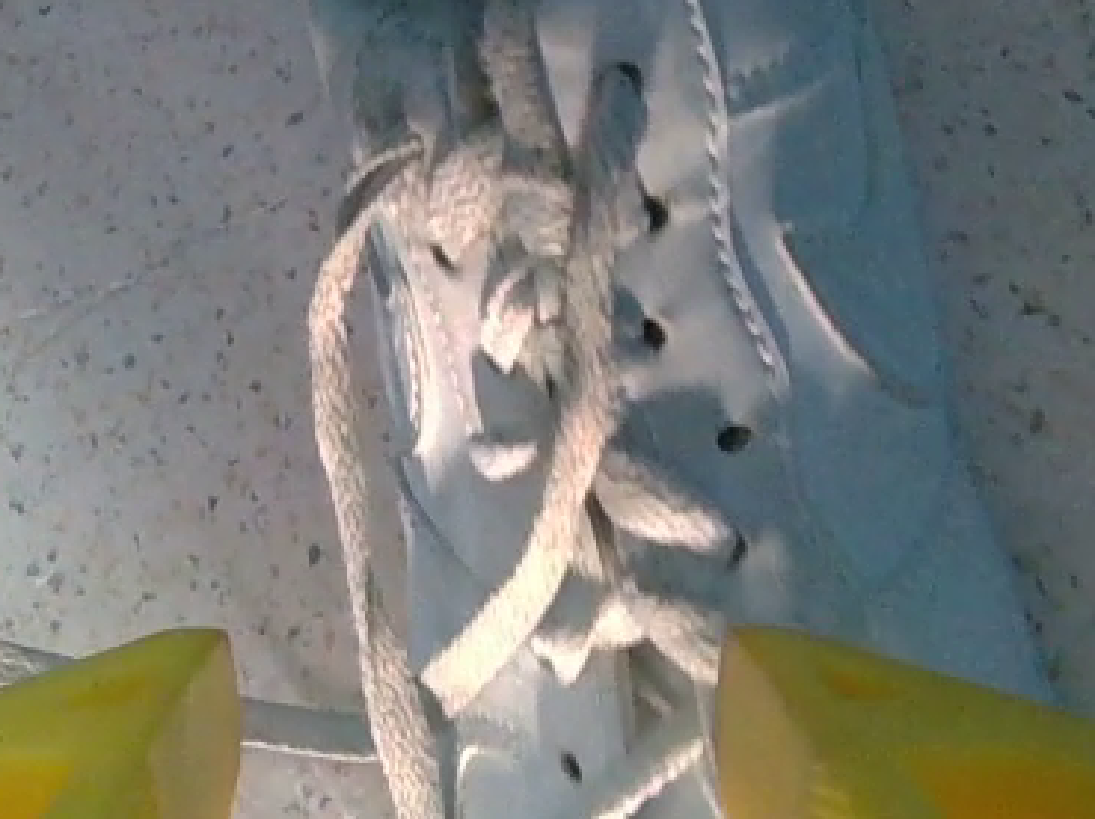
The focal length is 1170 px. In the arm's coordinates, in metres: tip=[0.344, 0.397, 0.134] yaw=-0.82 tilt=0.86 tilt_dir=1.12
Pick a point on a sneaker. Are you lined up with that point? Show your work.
Sneaker: at (627, 215)
Where the gripper would land if it went straight down: (621, 672)
Error right in the image ≈ 0.011 m
Error up in the image ≈ 0.044 m
Image right, in the arm's axes = (cos(yaw), sin(yaw)) = (cos(-0.82), sin(-0.82)) = (0.682, -0.731)
Image up, in the arm's axes = (-sin(yaw), cos(yaw)) = (0.731, 0.682)
Move = error right · image right + error up · image up = 0.011 · (0.682, -0.731) + 0.044 · (0.731, 0.682) = (0.040, 0.022) m
Target = tip + move = (0.344, 0.397) + (0.040, 0.022) = (0.384, 0.419) m
Length of the move = √(0.040² + 0.022²) = 0.046 m
Lined up (within 0.02 m)? 0.046 ≥ 0.02, so no
